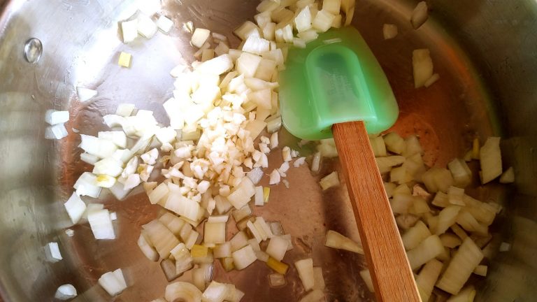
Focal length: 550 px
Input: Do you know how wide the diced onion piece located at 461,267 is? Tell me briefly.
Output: Close to 1.1 cm.
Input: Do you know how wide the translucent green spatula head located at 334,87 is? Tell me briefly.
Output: Close to 5.5 cm.
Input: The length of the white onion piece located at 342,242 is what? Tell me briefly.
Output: Around 1.9 cm long.
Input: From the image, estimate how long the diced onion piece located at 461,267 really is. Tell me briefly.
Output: Best guess, 2.6 cm.
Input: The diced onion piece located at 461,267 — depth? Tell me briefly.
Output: The depth is 26.0 cm.
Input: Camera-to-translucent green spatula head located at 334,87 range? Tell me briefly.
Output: That's 26.8 cm.
